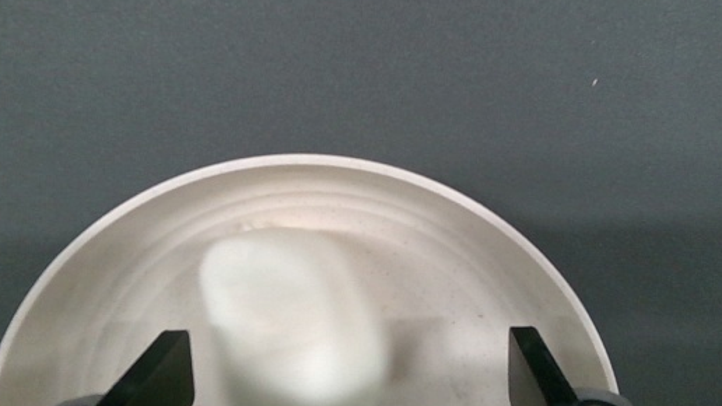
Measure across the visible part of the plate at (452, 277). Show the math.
Physical span ≈ 17.4 cm
Opposite edges: (11, 321), (589, 321)
Span in pixels = 589 − 11 = 578 px
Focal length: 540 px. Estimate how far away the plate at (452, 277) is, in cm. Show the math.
Depth = focal length × physical span / span in pixels = 540 × 17.4 / 578 = 16.3 cm
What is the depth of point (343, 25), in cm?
17.8
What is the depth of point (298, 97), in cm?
18.0
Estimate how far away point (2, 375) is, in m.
0.164
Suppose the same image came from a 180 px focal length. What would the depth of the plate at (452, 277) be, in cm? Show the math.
Depth = focal length × physical span / span in pixels = 180 × 17.4 / 578 = 5.4 cm
